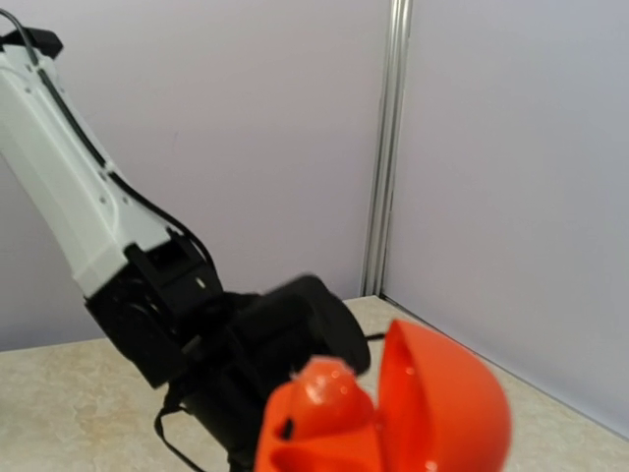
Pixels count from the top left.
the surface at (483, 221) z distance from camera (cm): 79.4
